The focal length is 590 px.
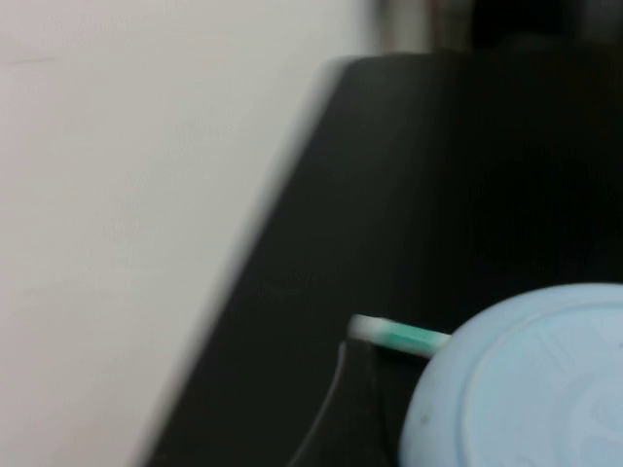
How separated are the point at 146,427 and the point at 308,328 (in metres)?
0.150

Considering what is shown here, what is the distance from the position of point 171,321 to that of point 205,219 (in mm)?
95

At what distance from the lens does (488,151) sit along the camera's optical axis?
641 millimetres

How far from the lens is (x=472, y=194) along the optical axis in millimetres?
590

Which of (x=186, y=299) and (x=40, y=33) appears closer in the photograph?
(x=40, y=33)

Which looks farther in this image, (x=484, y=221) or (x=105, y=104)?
(x=484, y=221)

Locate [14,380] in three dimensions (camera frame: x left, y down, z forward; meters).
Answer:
(0.161, 0.076, 0.321)

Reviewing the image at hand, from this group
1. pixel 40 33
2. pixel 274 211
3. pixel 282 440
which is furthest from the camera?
pixel 274 211

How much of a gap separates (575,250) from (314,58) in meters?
0.403

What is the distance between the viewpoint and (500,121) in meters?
0.682

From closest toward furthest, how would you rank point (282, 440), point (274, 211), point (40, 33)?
point (40, 33)
point (282, 440)
point (274, 211)

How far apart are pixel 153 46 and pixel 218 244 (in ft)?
0.652

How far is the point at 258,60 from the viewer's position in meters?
0.587

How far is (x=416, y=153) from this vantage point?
2.190ft

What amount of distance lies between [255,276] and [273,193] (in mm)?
133

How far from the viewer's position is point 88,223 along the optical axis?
0.367m

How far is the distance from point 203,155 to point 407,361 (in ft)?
0.781

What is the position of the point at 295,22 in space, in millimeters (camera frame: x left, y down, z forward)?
(21, -243, 669)

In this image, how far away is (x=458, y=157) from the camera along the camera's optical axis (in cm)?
64.4

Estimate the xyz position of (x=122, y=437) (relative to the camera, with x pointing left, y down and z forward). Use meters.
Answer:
(0.137, 0.142, 0.428)

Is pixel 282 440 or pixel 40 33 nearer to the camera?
pixel 40 33

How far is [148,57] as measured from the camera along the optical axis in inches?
15.95

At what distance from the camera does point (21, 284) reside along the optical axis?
318mm
